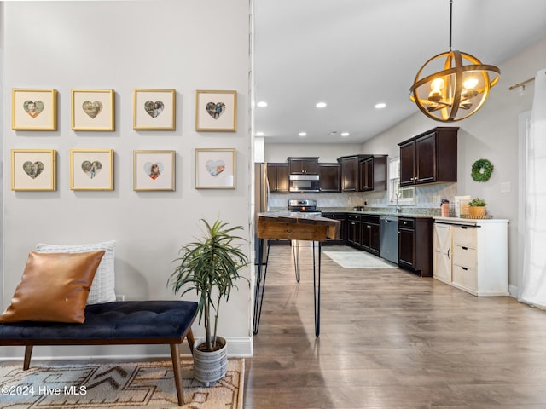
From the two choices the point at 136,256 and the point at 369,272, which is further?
the point at 369,272

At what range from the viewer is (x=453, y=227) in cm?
387

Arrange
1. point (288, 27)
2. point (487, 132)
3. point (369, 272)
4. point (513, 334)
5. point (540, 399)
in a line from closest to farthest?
point (540, 399)
point (513, 334)
point (288, 27)
point (487, 132)
point (369, 272)

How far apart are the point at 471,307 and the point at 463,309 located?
158 mm

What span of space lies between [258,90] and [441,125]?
308 cm

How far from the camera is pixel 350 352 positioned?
2051 millimetres

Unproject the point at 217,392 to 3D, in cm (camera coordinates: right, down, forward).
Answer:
(-31, 107, 160)

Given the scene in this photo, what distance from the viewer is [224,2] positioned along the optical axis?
198 centimetres

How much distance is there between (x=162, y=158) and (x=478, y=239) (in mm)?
3657

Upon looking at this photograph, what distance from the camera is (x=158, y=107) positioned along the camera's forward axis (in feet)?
6.47

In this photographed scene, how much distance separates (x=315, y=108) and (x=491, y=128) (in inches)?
109

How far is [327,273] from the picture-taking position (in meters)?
4.46

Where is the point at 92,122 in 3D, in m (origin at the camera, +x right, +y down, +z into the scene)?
(-1.26, -0.57, 1.97)

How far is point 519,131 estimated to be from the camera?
326 cm

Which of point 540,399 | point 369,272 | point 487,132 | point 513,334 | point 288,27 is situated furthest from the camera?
point 369,272

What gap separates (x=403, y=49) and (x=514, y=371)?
127 inches

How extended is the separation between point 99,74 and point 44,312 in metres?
1.56

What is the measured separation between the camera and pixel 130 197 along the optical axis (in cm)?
200

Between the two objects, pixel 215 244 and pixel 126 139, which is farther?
pixel 126 139

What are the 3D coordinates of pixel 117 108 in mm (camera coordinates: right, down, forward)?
(-1095, -675, 1986)

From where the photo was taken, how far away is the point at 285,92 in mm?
4578

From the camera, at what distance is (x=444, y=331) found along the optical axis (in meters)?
2.39

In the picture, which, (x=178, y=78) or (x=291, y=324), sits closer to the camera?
(x=178, y=78)
